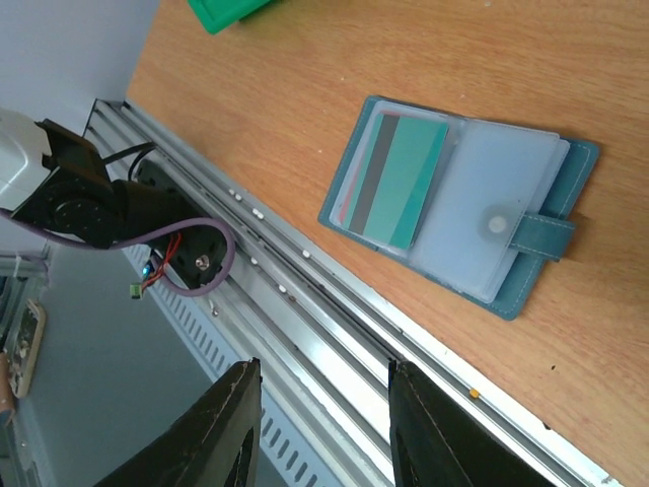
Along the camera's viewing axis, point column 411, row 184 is 26.0 cm out.
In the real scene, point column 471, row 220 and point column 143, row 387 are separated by 39.8 cm, point to point.
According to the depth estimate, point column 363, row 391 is 27.9 cm from the camera.
